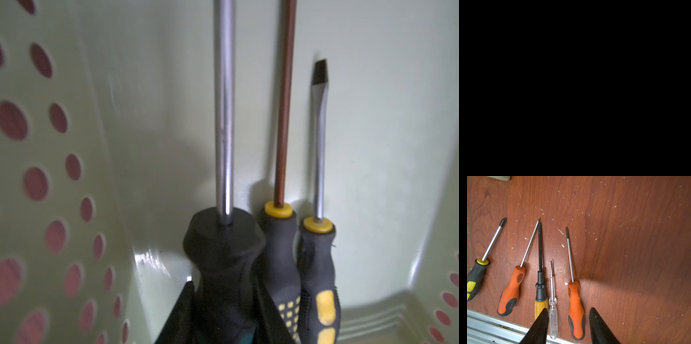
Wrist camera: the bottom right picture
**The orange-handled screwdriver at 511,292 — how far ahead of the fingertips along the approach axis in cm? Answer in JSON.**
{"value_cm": 4.9}

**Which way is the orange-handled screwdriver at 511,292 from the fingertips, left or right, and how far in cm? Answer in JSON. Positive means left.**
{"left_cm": 8.8}

